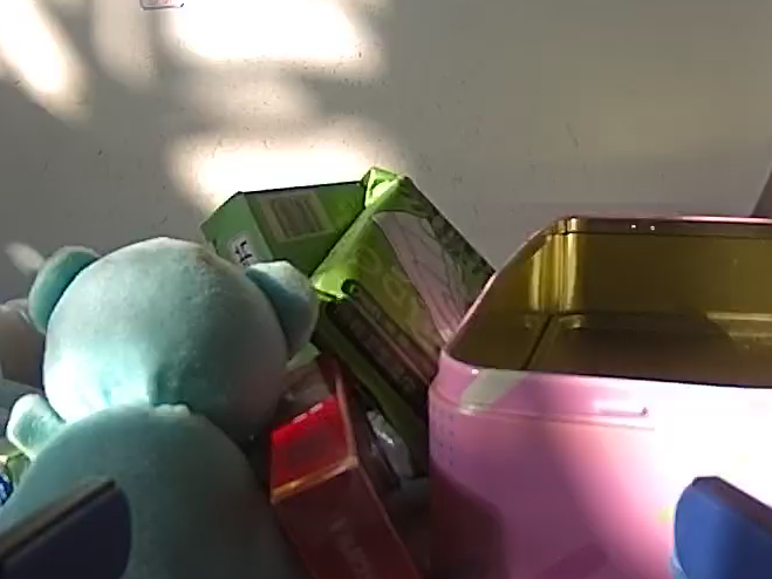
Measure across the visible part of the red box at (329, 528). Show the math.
Physical size ~ 2.4 cm
Endpoints: (290, 545), (384, 505)
Size in pixels = sqrt((384 - 290)**2 + (545 - 505)**2) = 102 px
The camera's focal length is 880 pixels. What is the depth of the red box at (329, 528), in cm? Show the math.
Depth = focal length * physical size / size in pixels = 880 * 2.4 / 102 = 20.7 cm
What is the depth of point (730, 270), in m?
0.47
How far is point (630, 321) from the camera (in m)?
0.49
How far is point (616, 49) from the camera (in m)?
0.50
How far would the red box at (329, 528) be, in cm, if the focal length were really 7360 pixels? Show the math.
Depth = focal length * physical size / size in pixels = 7360 * 2.4 / 102 = 173.2 cm
